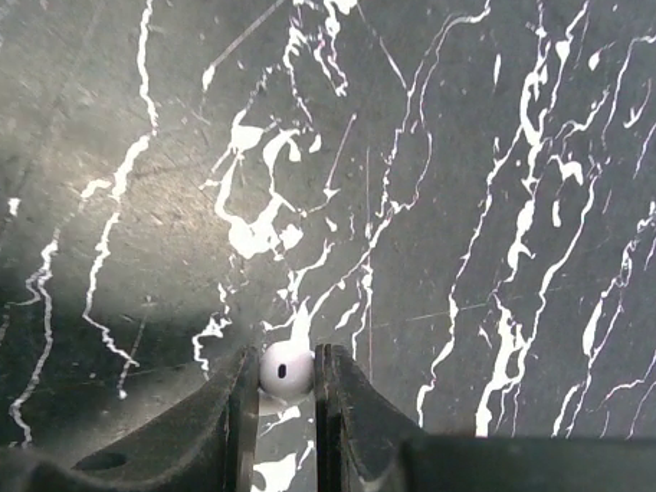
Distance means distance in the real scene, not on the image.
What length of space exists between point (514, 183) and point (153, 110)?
5.72 inches

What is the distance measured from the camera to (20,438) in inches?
5.74

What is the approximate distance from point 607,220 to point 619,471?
0.263 metres

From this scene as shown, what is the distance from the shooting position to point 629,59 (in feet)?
0.868

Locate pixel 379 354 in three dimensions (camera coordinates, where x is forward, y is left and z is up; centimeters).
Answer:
(20.5, -1.9, -4.0)

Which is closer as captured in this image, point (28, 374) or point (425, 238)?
point (28, 374)

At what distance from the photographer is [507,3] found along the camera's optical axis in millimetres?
222

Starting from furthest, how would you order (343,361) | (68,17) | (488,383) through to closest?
(488,383) > (68,17) > (343,361)

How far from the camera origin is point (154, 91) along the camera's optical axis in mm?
158

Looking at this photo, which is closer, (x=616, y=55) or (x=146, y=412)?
(x=146, y=412)

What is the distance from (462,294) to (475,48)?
93 millimetres

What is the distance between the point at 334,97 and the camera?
0.187 m

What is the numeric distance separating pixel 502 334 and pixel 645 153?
121mm

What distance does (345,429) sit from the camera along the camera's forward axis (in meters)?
0.085

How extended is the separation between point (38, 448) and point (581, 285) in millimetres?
231

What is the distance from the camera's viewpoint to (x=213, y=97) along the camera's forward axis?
166 millimetres

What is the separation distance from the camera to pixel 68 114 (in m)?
0.147

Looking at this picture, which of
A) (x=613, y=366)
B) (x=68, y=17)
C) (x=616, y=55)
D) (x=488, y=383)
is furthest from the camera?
(x=613, y=366)

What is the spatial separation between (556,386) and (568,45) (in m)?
0.150

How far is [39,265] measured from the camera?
14.6 cm

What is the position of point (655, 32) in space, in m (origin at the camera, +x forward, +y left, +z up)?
(0.273, -0.153, 0.099)

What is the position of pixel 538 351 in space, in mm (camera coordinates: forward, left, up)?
(252, -95, -48)
